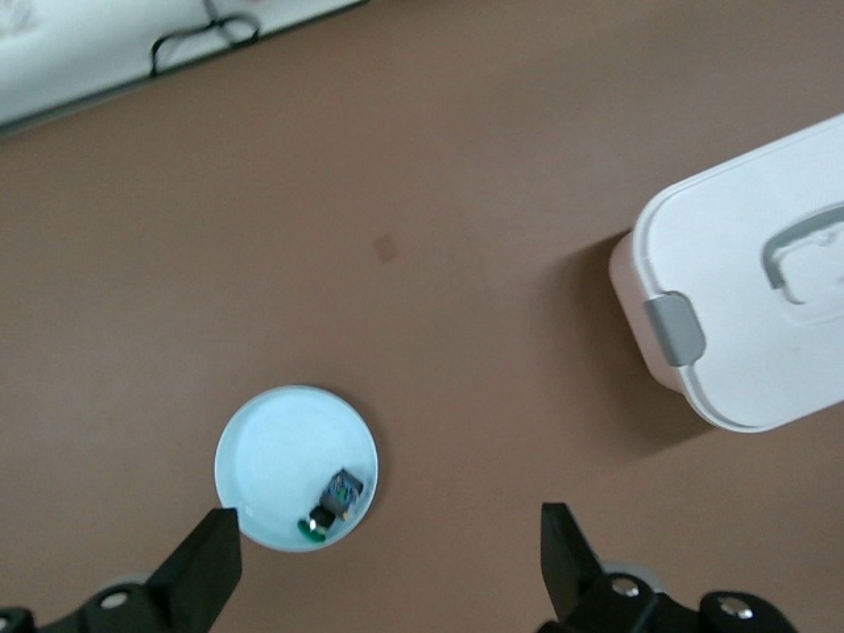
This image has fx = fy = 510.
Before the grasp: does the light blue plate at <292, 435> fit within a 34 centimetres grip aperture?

yes

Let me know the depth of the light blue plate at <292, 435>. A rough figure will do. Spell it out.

fifty-nine centimetres

